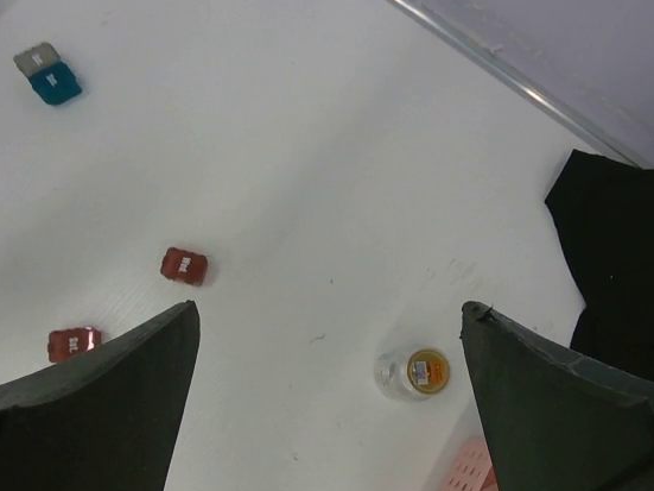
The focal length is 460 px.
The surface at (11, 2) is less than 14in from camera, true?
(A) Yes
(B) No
B
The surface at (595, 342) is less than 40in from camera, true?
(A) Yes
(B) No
A
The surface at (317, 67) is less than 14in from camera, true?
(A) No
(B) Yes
A
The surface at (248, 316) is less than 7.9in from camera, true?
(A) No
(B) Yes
A
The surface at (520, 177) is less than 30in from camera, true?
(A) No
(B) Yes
B
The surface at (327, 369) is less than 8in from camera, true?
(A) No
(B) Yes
A
